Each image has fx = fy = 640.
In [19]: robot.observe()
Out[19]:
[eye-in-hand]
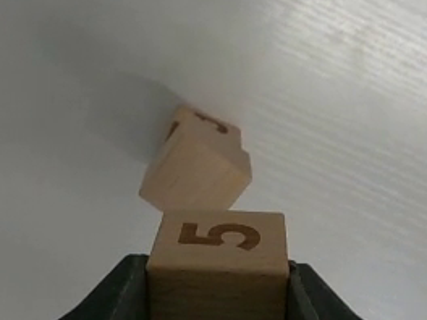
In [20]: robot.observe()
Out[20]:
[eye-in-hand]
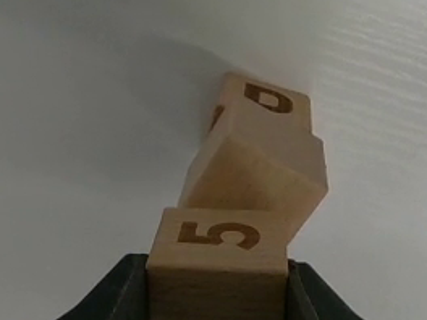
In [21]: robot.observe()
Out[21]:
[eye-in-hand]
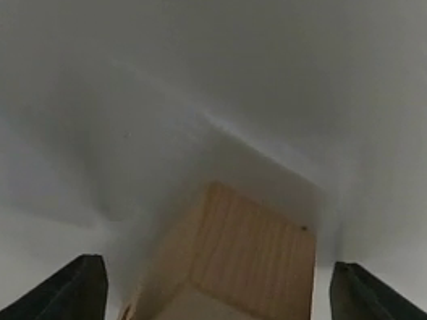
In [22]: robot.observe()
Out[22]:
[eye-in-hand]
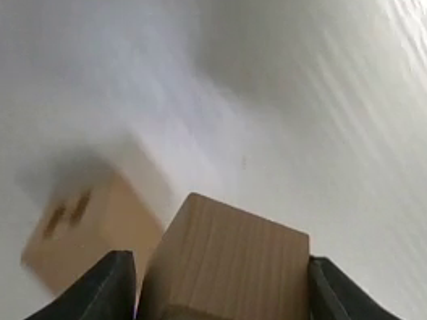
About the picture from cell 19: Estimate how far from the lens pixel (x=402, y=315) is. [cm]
31 centimetres
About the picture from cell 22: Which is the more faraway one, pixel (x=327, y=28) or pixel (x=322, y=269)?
pixel (x=327, y=28)
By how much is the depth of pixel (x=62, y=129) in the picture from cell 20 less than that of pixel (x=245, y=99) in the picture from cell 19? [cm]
5 centimetres
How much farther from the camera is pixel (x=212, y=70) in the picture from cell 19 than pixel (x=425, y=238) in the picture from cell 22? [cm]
7 centimetres
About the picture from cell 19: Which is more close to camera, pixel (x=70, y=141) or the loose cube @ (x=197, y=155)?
the loose cube @ (x=197, y=155)
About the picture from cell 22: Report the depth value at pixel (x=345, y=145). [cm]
19 centimetres
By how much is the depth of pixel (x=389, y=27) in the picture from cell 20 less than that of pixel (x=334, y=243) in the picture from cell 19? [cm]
10 centimetres
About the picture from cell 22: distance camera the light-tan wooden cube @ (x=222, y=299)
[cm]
12 centimetres
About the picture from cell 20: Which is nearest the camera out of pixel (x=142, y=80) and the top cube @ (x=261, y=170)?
the top cube @ (x=261, y=170)
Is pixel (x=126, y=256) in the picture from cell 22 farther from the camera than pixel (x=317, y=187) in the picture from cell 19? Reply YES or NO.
NO
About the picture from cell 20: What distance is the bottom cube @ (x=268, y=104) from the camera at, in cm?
20 centimetres
